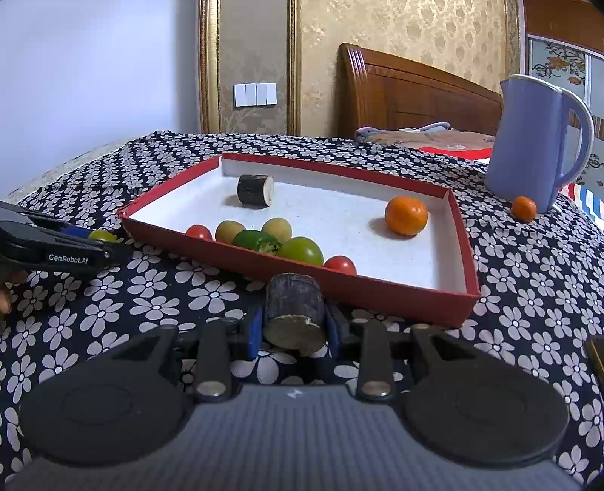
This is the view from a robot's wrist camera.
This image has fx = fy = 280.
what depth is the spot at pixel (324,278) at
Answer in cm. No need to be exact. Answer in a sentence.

In this image, the depth of the spot at pixel (324,278) is roughly 19 centimetres.

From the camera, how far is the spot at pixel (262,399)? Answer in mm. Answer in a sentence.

The camera sees the spot at pixel (262,399) at a depth of 54 millimetres.

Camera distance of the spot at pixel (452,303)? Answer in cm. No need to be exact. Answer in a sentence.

Relative to the camera, the spot at pixel (452,303) sits at a depth of 16 centimetres.

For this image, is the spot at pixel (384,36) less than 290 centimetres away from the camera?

yes

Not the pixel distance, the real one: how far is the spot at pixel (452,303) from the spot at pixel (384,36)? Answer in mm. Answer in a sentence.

The real-world distance between the spot at pixel (452,303) and the spot at pixel (384,36) is approximately 1526 millimetres.

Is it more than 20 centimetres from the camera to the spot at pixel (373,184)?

yes

